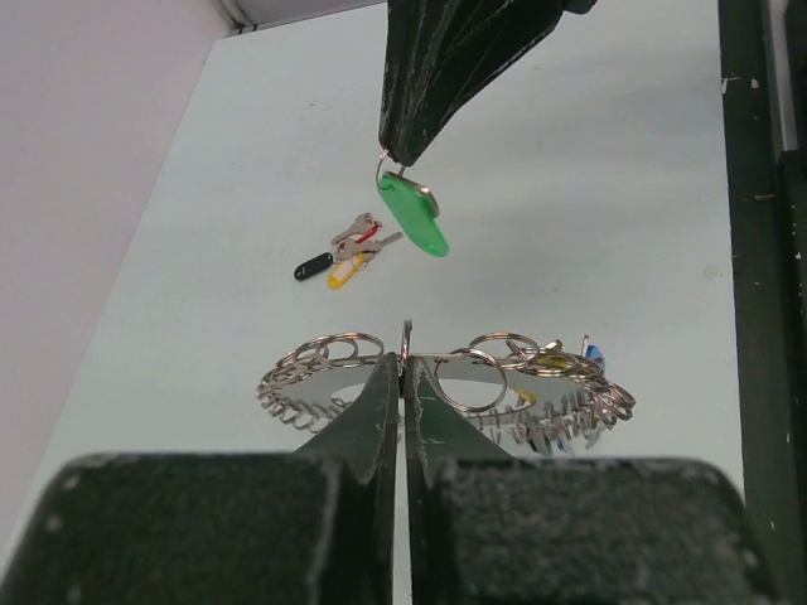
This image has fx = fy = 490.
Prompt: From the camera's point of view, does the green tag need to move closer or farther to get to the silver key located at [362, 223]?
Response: farther

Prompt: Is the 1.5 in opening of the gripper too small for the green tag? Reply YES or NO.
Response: NO

